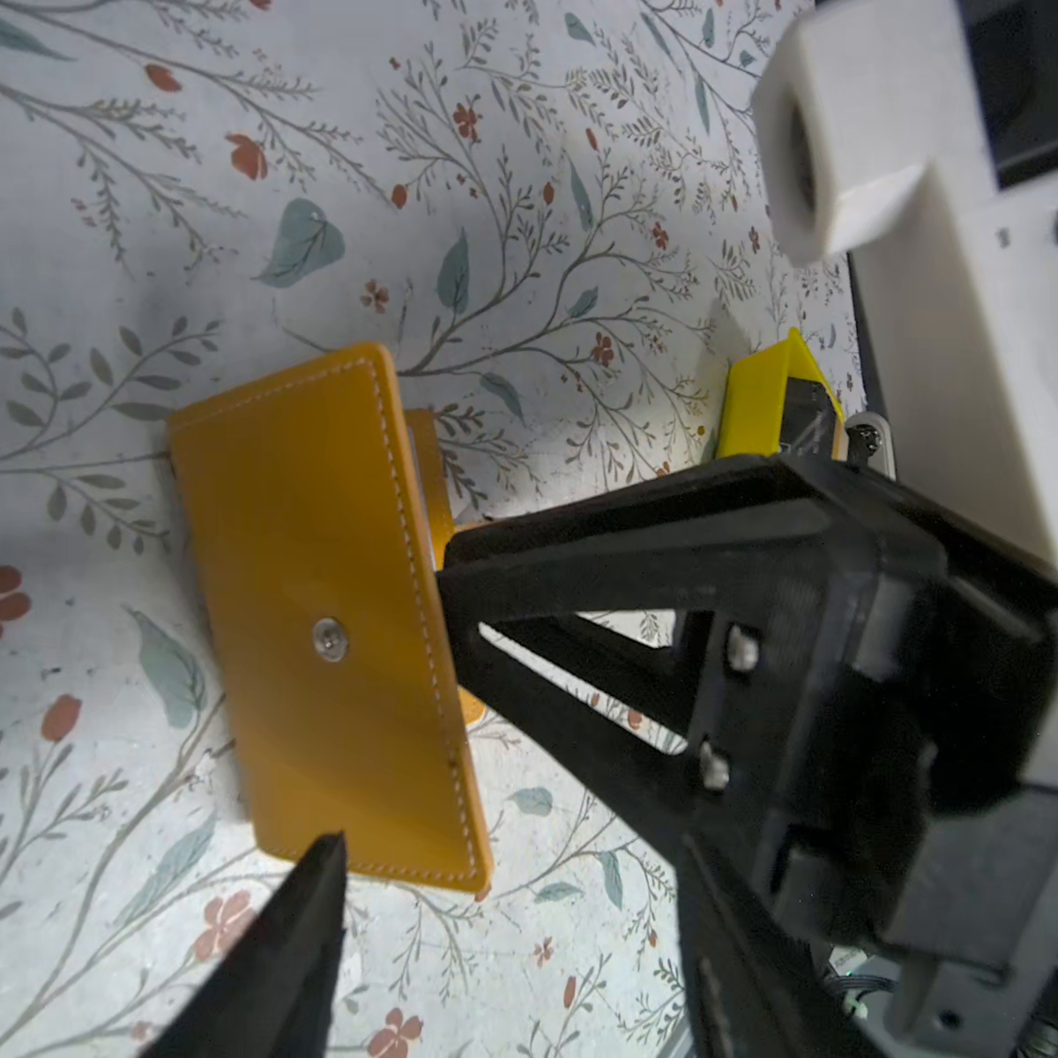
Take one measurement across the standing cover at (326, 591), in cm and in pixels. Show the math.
Actual span ≈ 10.7 cm
Endpoints: (279, 373), (389, 880)
Span in the image = √((389 - 279)² + (880 - 373)²) = 519 px
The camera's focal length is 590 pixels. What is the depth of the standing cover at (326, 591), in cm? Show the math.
Distance from the camera = focal length · actual span / span in the image = 590 · 10.7 / 519 = 12.2 cm
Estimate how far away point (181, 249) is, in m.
0.16
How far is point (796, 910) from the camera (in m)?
0.10
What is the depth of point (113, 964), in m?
0.14
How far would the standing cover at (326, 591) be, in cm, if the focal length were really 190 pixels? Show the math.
Distance from the camera = focal length · actual span / span in the image = 190 · 10.7 / 519 = 3.9 cm
